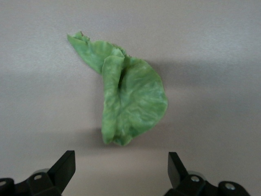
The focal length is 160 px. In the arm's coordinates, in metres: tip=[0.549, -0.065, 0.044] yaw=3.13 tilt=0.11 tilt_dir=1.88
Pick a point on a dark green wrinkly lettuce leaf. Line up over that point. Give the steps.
Dark green wrinkly lettuce leaf: at (126, 98)
Going straight down, the gripper lands at: (123, 141)
Offset right in the picture ≈ 0.006 m
Offset up in the picture ≈ 0.056 m
Picture right, in the arm's axes = (cos(yaw), sin(yaw)) = (cos(3.13), sin(3.13)) = (-1.000, 0.012)
Picture up, in the arm's axes = (-sin(yaw), cos(yaw)) = (-0.012, -1.000)
Move = offset right · picture right + offset up · picture up = 0.006 · (-1.000, 0.012) + 0.056 · (-0.012, -1.000) = (-0.007, -0.056) m
Target = tip + move = (0.549, -0.065) + (-0.007, -0.056) = (0.542, -0.121) m
Length of the move = √((-0.007)² + (-0.056)²) = 0.056 m
Lined up before moving (within 0.02 m)? 0.056 ≥ 0.02, so no
